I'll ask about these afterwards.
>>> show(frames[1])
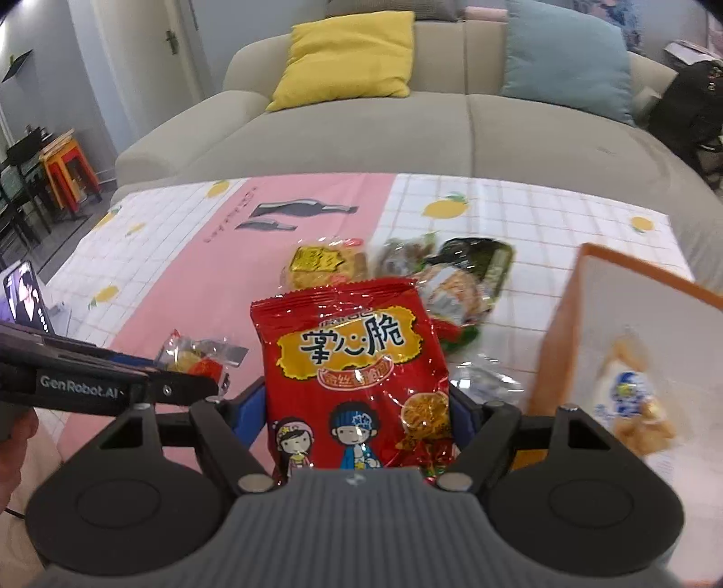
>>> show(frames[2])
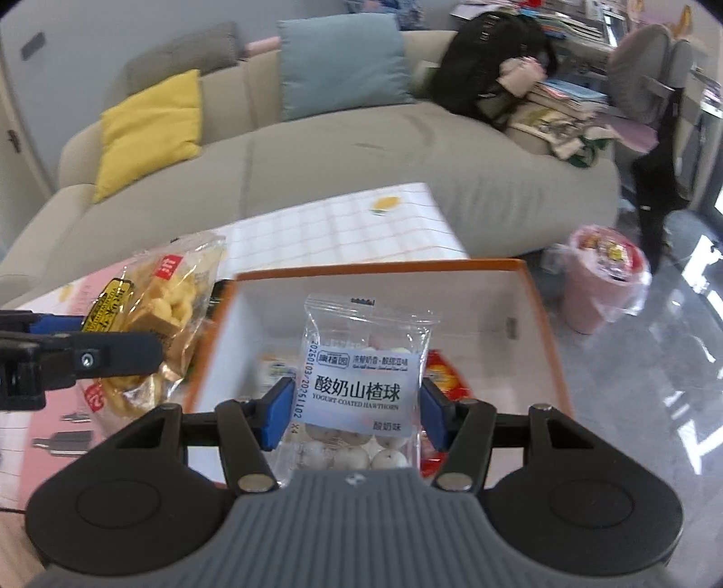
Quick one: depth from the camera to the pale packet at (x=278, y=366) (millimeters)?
319
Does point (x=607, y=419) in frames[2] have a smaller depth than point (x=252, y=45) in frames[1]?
yes
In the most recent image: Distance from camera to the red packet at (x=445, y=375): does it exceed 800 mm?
no
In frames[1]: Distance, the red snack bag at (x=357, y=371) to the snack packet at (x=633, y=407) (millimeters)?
194
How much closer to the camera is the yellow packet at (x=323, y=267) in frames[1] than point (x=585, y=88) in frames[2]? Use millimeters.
339
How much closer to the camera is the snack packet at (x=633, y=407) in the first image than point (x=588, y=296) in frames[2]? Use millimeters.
510
